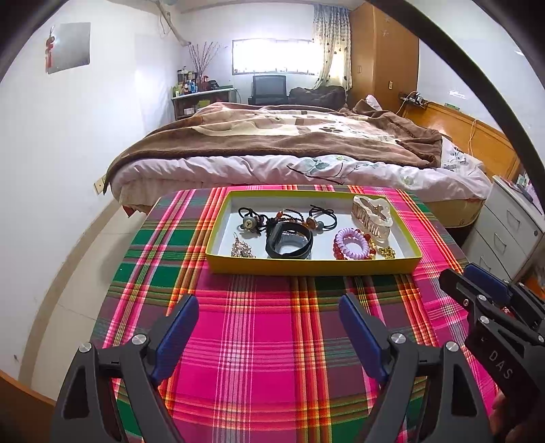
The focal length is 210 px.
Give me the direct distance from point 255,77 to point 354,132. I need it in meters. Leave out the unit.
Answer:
1.844
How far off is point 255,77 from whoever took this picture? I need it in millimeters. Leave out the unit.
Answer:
2067
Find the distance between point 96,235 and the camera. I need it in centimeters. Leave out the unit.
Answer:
107.7
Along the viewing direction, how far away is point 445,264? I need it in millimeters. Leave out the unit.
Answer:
252
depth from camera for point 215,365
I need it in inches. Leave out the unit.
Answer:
6.6
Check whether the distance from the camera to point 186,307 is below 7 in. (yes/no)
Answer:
yes
